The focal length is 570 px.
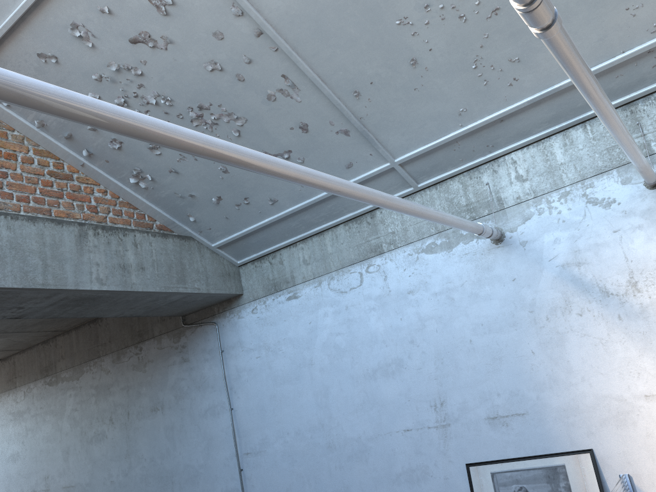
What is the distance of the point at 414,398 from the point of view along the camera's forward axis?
17.8ft

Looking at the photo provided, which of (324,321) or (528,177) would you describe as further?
(324,321)

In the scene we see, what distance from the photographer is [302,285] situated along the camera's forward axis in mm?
6353

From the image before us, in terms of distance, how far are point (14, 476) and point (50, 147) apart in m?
6.92

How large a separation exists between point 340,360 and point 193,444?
8.31 ft

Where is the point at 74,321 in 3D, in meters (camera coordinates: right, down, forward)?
(-3.80, 1.13, 8.53)

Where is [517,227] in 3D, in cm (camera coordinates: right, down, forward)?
(167, -16, 501)

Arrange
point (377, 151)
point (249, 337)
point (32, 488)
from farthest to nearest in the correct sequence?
point (32, 488), point (249, 337), point (377, 151)

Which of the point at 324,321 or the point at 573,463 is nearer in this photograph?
the point at 573,463

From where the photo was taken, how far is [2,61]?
467cm

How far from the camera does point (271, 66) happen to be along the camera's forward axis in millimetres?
4531

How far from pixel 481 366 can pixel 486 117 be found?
2181 mm

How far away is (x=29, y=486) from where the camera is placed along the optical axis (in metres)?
9.29

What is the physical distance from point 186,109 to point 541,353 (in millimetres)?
3703

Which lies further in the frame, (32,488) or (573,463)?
(32,488)

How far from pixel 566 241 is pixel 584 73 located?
8.81 ft

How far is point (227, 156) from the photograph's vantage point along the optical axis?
7.76 ft

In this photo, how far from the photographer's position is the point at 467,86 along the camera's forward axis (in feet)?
15.0

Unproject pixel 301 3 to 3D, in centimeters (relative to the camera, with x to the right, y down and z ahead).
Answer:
(-19, -174, 407)

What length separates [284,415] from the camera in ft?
20.8

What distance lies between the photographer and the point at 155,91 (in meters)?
4.82

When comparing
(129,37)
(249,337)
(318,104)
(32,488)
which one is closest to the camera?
(129,37)

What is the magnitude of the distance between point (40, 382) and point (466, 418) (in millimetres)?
7397
